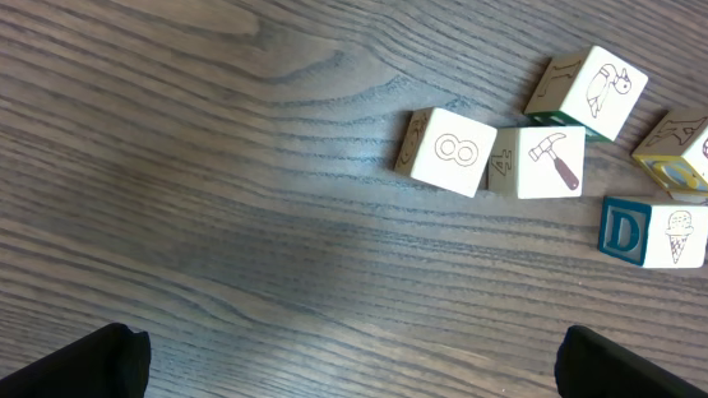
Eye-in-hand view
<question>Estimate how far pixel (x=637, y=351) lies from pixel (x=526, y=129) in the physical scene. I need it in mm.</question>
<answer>Approximately 156mm.</answer>
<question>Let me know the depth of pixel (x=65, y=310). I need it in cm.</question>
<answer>The depth is 18.6cm.</answer>
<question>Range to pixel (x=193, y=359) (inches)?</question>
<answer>Estimated at 7.8in.</answer>
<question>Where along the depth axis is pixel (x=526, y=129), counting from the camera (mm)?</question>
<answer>Approximately 180mm.</answer>
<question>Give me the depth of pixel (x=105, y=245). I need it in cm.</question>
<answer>I'd say 18.5cm.</answer>
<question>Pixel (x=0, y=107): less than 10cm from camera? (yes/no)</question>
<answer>No.</answer>
